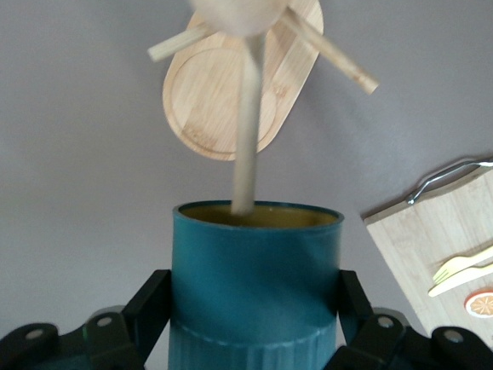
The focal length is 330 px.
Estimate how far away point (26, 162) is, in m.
0.419
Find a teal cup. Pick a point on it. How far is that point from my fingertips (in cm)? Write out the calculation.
Where the fingertips would meet: at (254, 294), depth: about 16.4 cm
Teal cup: at (254, 276), depth: about 10.9 cm
Ahead = object depth - fingertip depth = 10.9 - 16.4 = -5.5 cm
Right of the fingertips: about 0.3 cm
Down from the fingertips: about -2.7 cm
Distance = sqrt(ahead^2 + right^2 + down^2) = sqrt((-5.5)^2 + 0.3^2 + (-2.7)^2) = 6.1 cm
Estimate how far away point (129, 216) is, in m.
0.453
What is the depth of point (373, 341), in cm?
9.9
